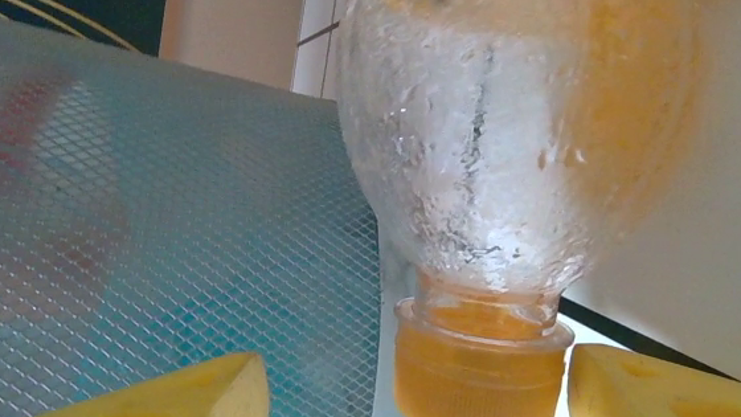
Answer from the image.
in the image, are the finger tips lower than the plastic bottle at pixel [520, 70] yes
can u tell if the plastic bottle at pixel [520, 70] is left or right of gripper right
